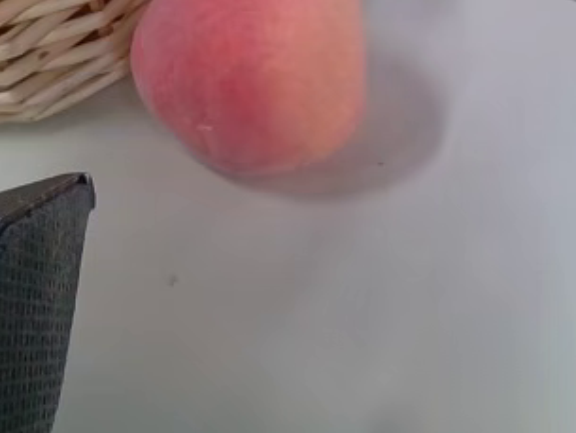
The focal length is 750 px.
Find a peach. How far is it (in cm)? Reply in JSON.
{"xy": [252, 44], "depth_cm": 19.1}
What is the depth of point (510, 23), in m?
0.279
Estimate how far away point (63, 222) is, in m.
0.090
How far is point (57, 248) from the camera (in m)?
0.087
